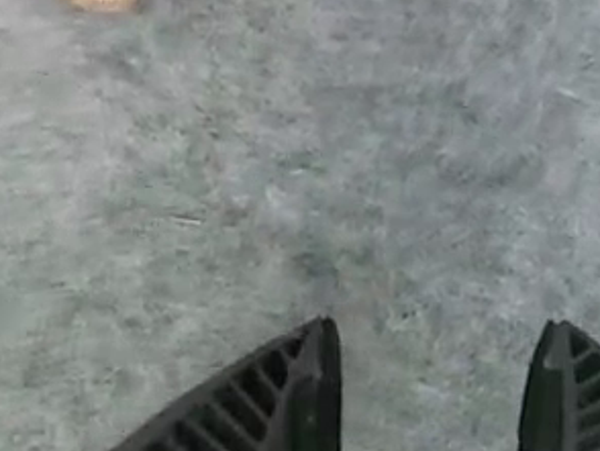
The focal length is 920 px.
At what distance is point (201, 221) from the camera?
17.5cm

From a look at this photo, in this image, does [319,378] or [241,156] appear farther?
[241,156]

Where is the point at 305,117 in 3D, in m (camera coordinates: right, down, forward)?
(0.001, -0.021, 0.181)

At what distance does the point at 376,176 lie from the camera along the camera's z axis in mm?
177

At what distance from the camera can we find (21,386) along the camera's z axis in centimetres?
16.7

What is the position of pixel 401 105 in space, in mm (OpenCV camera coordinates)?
(20, -24, 182)

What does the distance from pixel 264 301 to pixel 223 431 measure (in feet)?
0.21

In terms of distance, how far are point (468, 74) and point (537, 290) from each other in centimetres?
4.6

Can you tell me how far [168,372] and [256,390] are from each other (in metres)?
0.05

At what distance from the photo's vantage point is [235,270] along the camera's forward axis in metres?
0.17

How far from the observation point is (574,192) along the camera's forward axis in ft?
0.58

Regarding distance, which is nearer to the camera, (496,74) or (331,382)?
(331,382)

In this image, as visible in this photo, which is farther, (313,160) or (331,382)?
(313,160)

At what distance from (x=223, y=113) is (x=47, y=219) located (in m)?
0.04

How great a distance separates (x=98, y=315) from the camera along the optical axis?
0.17 m

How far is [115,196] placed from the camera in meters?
0.18

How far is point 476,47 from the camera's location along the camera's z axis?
0.608 feet

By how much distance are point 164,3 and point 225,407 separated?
103 mm

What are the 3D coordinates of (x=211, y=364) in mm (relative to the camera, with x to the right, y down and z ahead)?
(-16, 25, 168)

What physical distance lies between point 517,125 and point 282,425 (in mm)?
93

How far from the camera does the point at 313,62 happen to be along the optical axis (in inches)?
7.27
